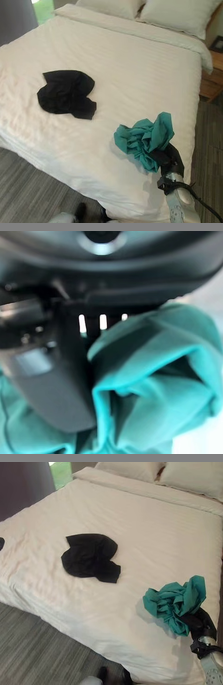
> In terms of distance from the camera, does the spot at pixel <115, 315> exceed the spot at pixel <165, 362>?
Yes
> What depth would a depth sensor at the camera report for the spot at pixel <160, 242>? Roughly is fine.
48 millimeters
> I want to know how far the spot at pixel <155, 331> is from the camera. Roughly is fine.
85 millimeters
